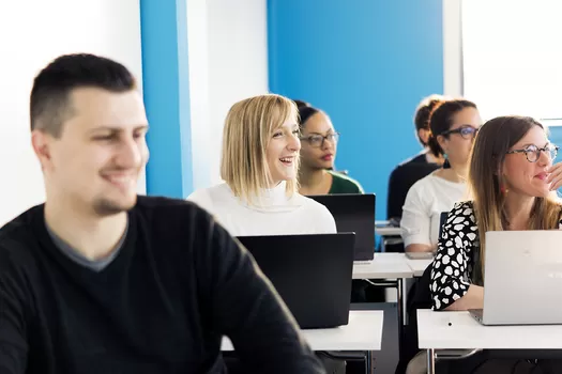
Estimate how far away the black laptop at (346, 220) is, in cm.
375.6
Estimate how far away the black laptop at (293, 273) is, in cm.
237.1
